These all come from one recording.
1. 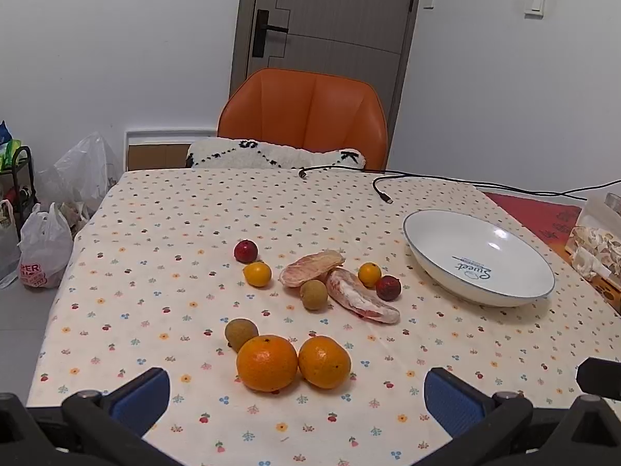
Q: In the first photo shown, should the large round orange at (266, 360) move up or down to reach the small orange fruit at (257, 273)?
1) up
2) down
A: 1
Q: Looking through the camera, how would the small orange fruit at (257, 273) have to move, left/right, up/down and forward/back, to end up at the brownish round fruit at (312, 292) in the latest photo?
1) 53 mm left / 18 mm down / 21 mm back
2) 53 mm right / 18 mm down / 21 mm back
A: 2
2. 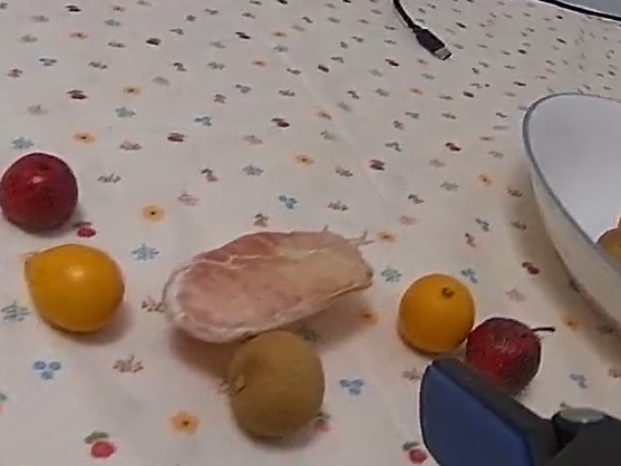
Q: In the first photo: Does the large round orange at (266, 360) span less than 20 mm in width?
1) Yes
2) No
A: 2
